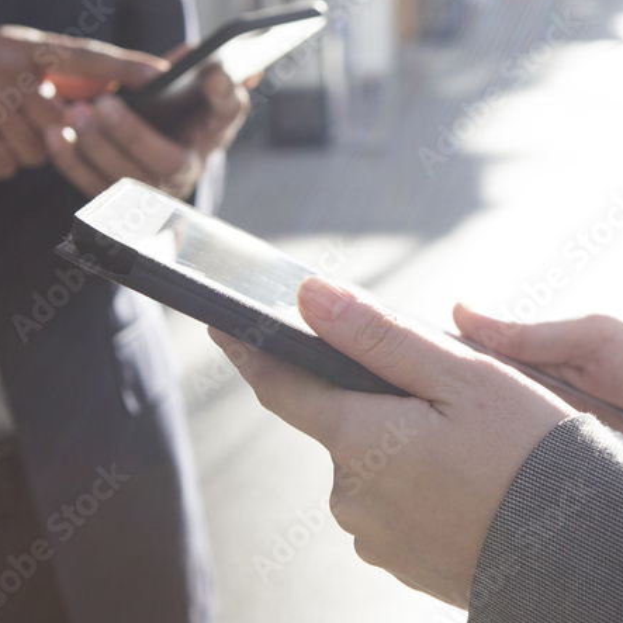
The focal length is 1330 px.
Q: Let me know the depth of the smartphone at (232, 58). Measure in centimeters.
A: 63.5 centimeters, roughly.
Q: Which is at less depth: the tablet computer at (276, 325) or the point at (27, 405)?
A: Pretty sure it's the tablet computer at (276, 325).
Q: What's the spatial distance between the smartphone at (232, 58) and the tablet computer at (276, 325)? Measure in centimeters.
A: About 25.2 centimeters apart.
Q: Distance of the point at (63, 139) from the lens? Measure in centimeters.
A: Somewhere near 60.4 centimeters.
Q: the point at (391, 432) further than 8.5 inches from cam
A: Yes.
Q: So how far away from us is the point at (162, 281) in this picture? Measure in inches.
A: It's roughly 16.5 inches from the lens.
